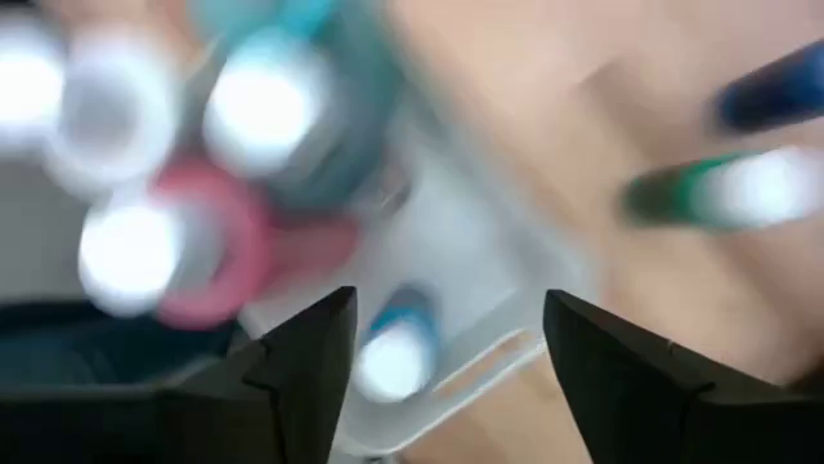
If someone meant to list the blue bottle near (774, 98) and the white cap near (110, 141) from left to right but mistakenly went right to left, which would they name first, the white cap near (110, 141) or the blue bottle near (774, 98)? the blue bottle
If the photo were rotated 180 degrees, which side of the white cap near (110, 141) would the blue bottle near (774, 98) be on, left or right? left
Which of the blue bottle near (774, 98) or the white cap near (110, 141) would a ball rolled straight from the camera at constant speed hit first, if aimed at each in turn? the white cap
If the camera fired its flash, would the white cap near (110, 141) catch less of that light than the blue bottle near (774, 98)? no
